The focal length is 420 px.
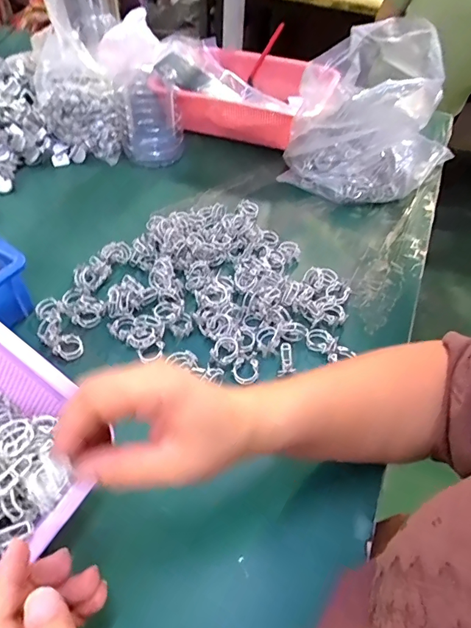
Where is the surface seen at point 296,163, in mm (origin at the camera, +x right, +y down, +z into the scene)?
(95, -235, 657)

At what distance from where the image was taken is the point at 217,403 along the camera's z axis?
0.244 metres

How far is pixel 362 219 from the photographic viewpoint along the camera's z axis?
2.007 ft

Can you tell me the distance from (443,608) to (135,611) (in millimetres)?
201

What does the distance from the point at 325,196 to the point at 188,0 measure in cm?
160.7

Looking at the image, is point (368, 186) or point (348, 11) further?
point (348, 11)

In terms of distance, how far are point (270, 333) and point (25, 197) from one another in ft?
1.433

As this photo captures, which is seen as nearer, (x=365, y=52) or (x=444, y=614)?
(x=444, y=614)

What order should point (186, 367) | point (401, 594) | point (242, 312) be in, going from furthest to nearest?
1. point (242, 312)
2. point (186, 367)
3. point (401, 594)

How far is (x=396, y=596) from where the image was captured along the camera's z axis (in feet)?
0.746

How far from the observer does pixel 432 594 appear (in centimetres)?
21.1

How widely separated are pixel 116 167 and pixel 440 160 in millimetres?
546

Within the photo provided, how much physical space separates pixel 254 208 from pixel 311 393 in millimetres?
369

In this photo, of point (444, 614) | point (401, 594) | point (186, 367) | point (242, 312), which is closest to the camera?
point (444, 614)

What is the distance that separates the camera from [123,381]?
0.741ft

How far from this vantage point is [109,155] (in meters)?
0.688

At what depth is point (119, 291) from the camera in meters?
0.464

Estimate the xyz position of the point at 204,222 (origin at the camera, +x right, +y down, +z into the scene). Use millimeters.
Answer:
(-42, -124, 571)

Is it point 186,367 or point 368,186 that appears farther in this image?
point 368,186

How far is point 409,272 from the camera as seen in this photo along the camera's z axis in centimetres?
54.0

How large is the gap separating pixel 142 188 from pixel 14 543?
533mm

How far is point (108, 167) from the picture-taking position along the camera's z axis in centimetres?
68.8

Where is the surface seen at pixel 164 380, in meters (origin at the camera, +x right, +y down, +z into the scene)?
(-0.039, 0.037, 0.232)
